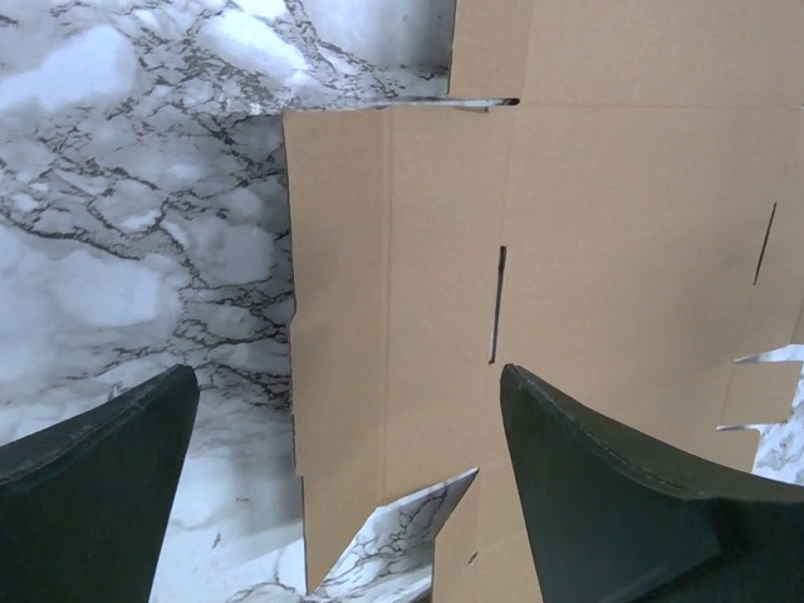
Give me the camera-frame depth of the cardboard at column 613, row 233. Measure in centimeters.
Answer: about 29.2 cm
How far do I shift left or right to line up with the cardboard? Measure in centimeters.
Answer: right by 13.8 cm
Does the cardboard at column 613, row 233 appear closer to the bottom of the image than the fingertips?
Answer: no
